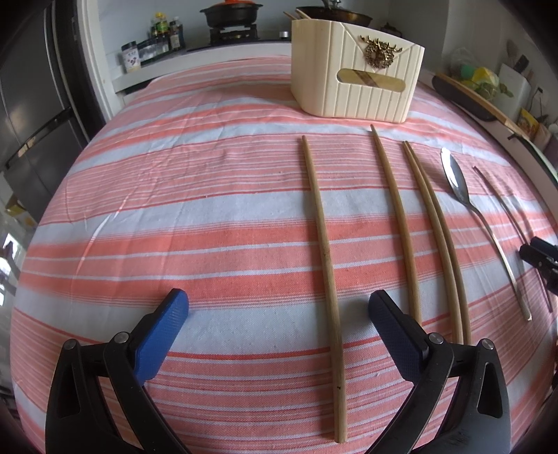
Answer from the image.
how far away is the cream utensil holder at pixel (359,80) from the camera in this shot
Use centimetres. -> 19.0 cm.
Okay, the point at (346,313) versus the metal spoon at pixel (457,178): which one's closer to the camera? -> The point at (346,313).
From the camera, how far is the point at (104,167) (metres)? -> 0.185 m.
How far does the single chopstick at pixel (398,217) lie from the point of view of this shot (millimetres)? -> 140 mm.
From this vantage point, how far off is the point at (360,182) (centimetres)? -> 16.1 cm.
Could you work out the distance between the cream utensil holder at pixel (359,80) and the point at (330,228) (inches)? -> 7.5 in.
